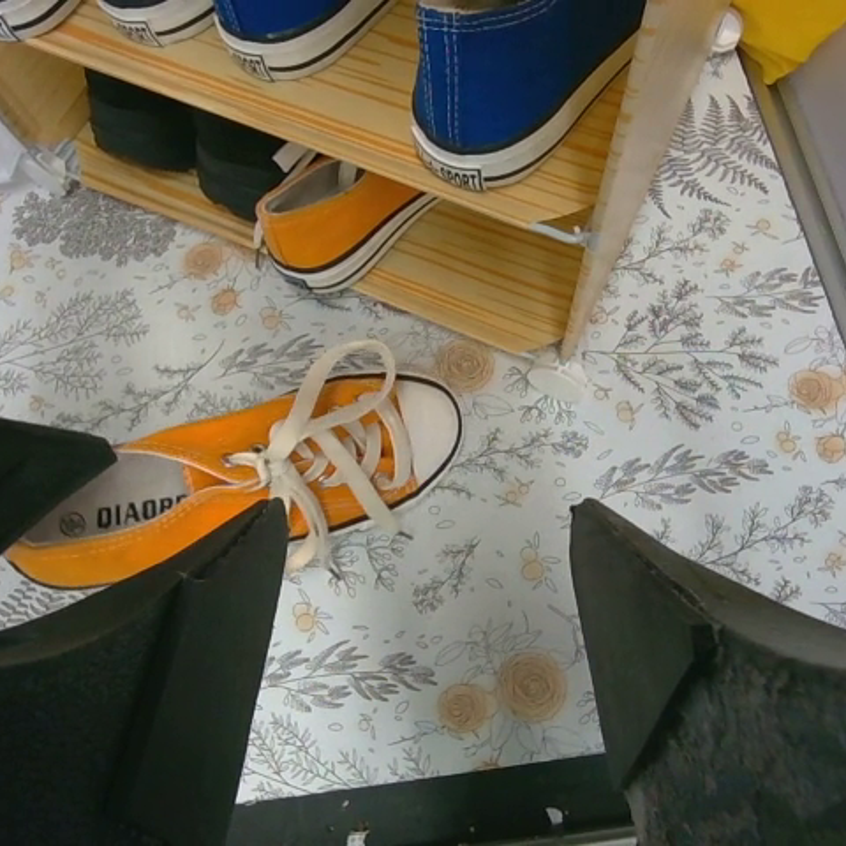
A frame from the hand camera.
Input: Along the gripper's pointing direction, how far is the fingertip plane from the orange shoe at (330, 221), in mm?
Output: 277 mm.
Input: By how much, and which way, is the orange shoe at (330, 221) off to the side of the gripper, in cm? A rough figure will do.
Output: 6 cm to the left.
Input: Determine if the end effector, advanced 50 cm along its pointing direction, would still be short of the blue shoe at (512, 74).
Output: Nope.
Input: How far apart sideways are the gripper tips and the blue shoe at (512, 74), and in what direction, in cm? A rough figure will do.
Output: 3 cm to the right.
